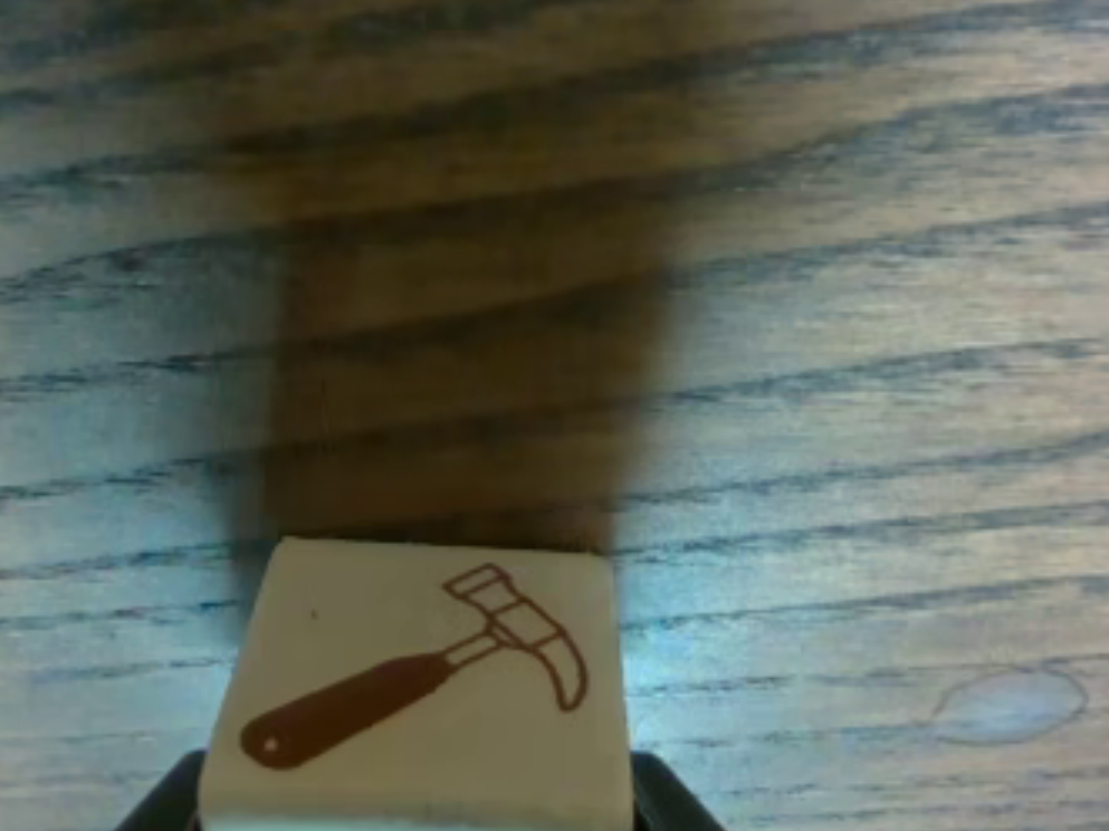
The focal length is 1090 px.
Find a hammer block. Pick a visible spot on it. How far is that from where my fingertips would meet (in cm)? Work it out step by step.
Where the fingertips would meet: at (413, 813), depth ≈ 9.5 cm
Hammer block: at (427, 695), depth ≈ 8.6 cm
Forward = object depth − fingertip depth = 8.6 − 9.5 = -0.9 cm
Right of the fingertips ≈ 0.1 cm
Down from the fingertips ≈ -1.3 cm
Distance = √(forward² + right² + down²) = √((-0.9)² + 0.1² + (-1.3)²) = 1.6 cm
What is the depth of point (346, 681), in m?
0.09
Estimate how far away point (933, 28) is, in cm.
7.5
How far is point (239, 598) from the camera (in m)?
0.10
